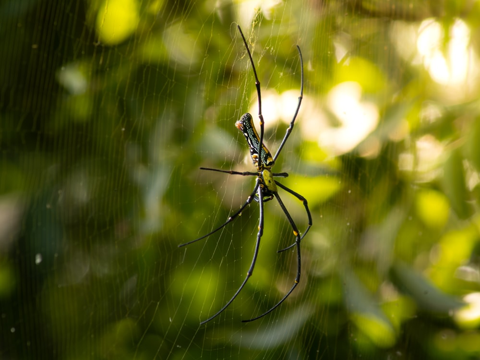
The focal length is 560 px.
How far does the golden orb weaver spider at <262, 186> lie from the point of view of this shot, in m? about 0.290 m
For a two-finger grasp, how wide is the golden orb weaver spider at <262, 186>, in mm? about 56 mm
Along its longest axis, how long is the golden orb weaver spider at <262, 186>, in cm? about 15.0 cm
